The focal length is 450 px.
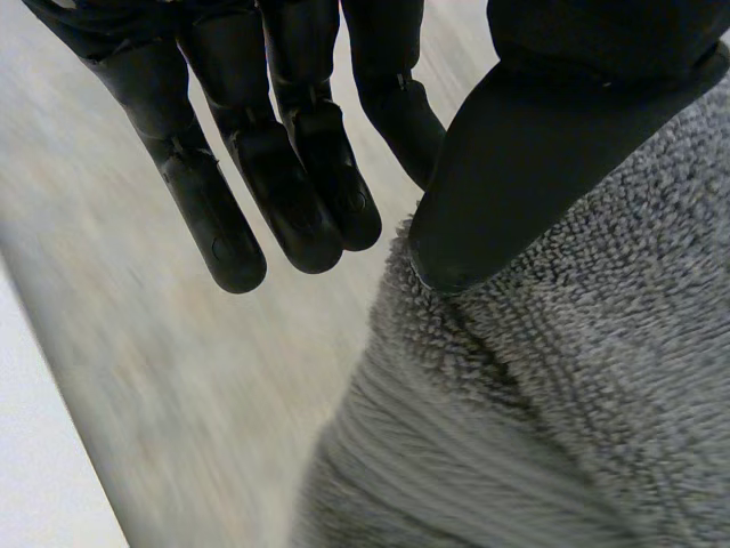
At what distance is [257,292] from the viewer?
0.527m

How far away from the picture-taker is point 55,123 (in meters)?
0.521

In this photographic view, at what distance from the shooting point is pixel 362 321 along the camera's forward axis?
1.736 ft

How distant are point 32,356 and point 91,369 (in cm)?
6.1

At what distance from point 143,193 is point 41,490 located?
328mm

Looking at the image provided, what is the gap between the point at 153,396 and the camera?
506mm

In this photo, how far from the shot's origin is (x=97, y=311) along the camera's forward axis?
1.672 ft

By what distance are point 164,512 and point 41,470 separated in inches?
5.15

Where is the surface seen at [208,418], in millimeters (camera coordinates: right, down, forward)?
(-180, 160, 507)

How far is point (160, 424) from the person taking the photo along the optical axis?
19.80 inches

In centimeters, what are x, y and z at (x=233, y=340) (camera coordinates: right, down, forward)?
(-15.4, 7.3, 51.8)

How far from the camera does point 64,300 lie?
50.8 centimetres

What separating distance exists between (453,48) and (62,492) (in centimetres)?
65.9

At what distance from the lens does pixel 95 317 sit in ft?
1.669

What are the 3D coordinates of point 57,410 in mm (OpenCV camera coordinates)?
(-336, 145, 483)

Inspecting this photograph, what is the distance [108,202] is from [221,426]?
292mm

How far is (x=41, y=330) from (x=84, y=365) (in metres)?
0.063

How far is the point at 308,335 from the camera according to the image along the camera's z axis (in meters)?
0.524
